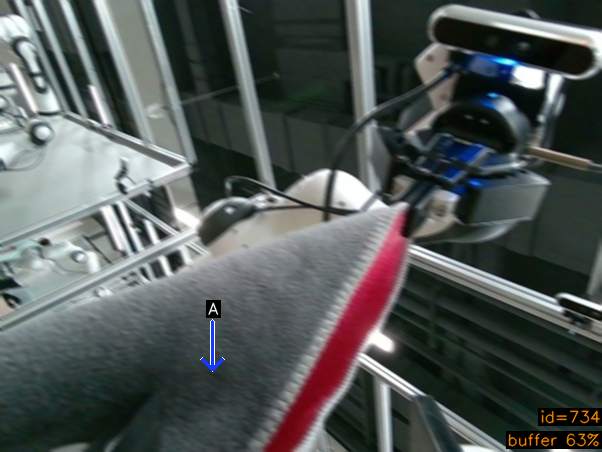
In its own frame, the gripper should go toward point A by one inch left and one inch up.
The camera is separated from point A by five inches.
